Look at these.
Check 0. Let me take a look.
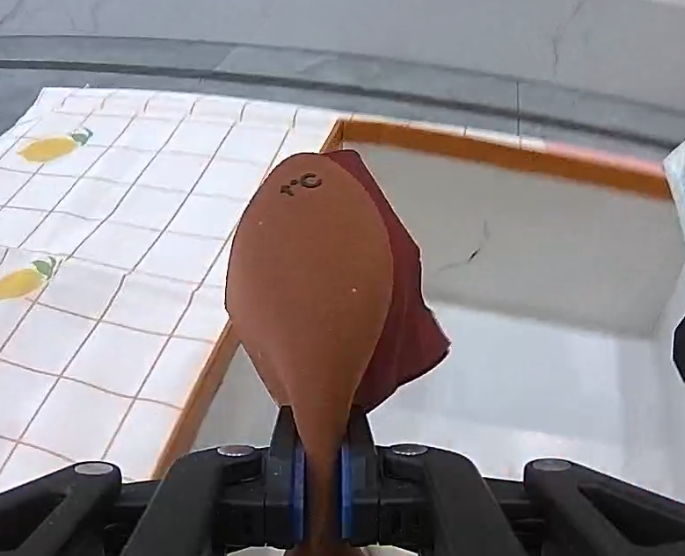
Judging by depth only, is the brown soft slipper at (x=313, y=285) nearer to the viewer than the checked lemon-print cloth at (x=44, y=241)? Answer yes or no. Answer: Yes
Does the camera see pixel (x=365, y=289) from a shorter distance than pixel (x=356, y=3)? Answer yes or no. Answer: Yes
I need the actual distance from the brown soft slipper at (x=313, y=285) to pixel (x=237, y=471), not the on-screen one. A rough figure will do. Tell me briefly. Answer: 53 millimetres
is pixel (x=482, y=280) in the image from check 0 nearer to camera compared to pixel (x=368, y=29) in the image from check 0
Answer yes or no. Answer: Yes
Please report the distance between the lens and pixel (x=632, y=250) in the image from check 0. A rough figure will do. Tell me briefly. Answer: 343 millimetres, roughly.
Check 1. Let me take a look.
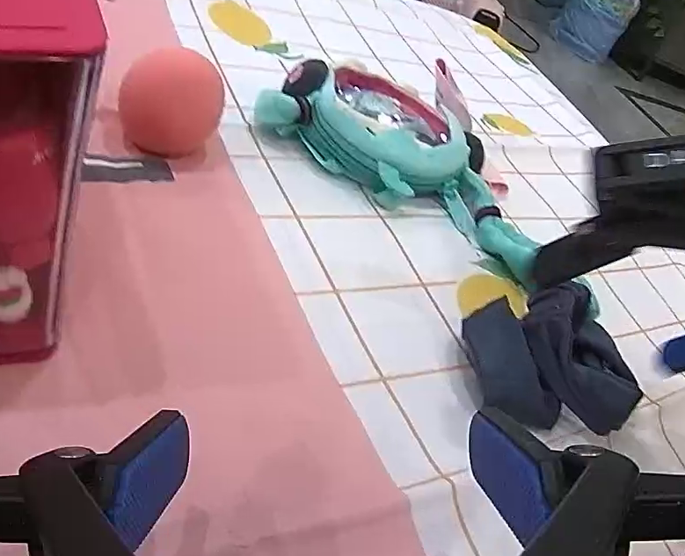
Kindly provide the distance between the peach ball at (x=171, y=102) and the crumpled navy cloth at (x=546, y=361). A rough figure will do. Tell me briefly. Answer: Best guess: 203 millimetres.
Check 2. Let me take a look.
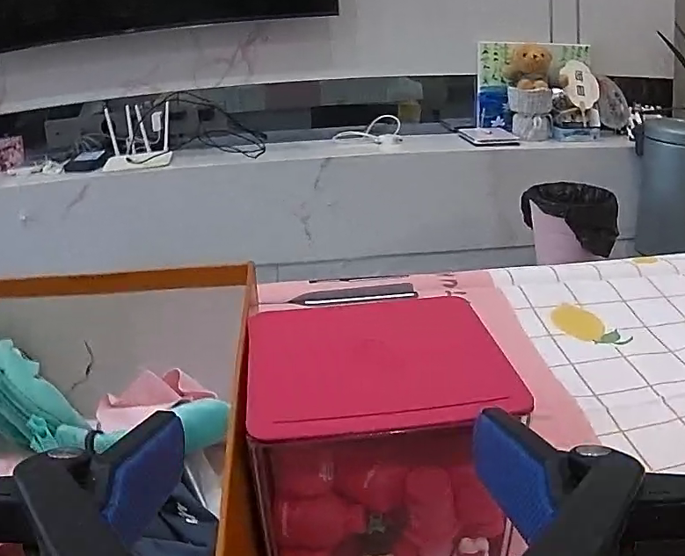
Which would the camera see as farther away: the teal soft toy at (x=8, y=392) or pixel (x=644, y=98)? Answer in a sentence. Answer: Pixel (x=644, y=98) is farther.
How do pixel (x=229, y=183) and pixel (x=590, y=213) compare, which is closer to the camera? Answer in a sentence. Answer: That's pixel (x=590, y=213).
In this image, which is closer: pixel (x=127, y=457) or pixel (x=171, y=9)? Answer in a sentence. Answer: Pixel (x=127, y=457) is closer to the camera.
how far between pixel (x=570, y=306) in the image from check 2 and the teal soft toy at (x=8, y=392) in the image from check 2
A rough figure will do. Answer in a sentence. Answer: My estimate is 470 millimetres.
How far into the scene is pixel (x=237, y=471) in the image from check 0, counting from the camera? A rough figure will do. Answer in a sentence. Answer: It's roughly 103 millimetres from the lens.
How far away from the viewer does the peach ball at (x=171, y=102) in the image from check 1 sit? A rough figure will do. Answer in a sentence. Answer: It's roughly 290 millimetres from the lens.
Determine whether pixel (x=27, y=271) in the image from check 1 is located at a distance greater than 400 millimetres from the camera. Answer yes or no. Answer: No
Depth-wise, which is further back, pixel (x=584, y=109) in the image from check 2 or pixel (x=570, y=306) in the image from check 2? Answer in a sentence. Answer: My answer is pixel (x=584, y=109) in the image from check 2.
